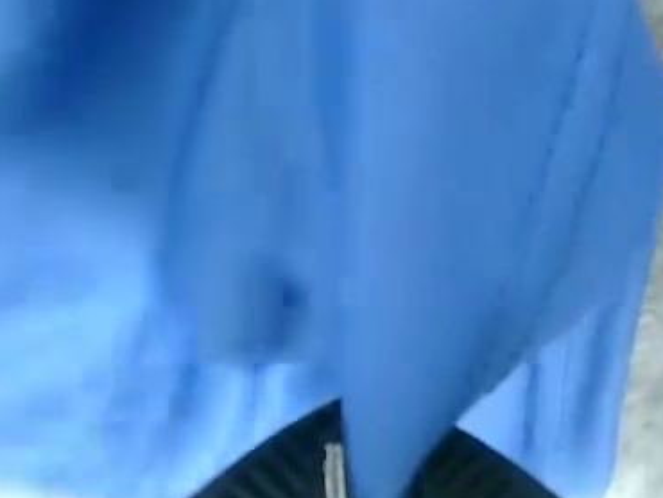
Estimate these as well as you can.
Not the pixel distance, the real one: how far is the spot at pixel (138, 38) from the spot at pixel (248, 244) in cm? Answer in JSON.
Answer:
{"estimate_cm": 3.6}
Need depth of the spot at pixel (138, 38) from the camera. [cm] Answer in JSON.
Answer:
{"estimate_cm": 12.8}
Find the depth of the spot at pixel (174, 495). [cm] Answer in JSON.
Answer:
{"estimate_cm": 16.2}
How far off is the spot at pixel (29, 394) from whoever took this picture in cm? Answer in JSON.
Answer:
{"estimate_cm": 15.2}
Where along the depth axis is the spot at pixel (124, 249), counting from the camera in cm? Answer in JSON.
Answer:
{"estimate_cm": 14.2}
What's the distance from my viewpoint to the spot at pixel (92, 411) in cm? Answer in JSON.
Answer:
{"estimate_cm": 15.4}
